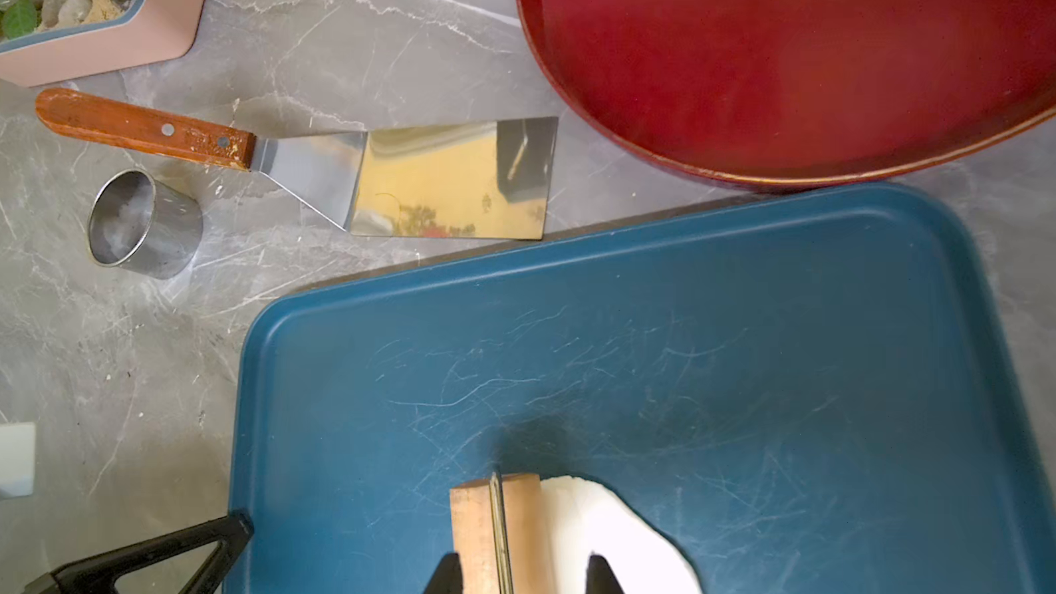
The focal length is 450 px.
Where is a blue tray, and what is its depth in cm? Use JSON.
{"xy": [753, 363], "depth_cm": 20.4}
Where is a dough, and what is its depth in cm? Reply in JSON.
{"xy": [593, 524], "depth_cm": 20.9}
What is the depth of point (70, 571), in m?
0.203
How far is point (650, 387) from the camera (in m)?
0.215
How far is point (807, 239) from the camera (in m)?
0.208
